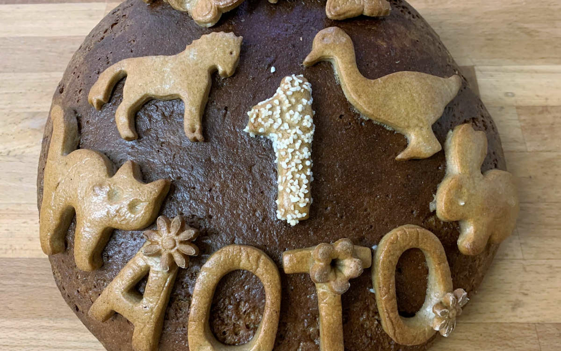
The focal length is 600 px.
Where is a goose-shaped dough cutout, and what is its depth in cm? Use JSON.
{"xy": [389, 93], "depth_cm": 31.8}
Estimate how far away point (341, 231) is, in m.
0.316
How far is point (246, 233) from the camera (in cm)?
31.3
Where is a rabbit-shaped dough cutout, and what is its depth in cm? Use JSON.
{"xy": [476, 193], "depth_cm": 32.3}
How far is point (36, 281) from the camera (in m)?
0.406
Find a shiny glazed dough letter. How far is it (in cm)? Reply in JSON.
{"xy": [387, 283], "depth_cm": 30.9}
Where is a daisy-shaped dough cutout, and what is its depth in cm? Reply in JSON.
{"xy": [171, 242], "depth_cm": 30.1}
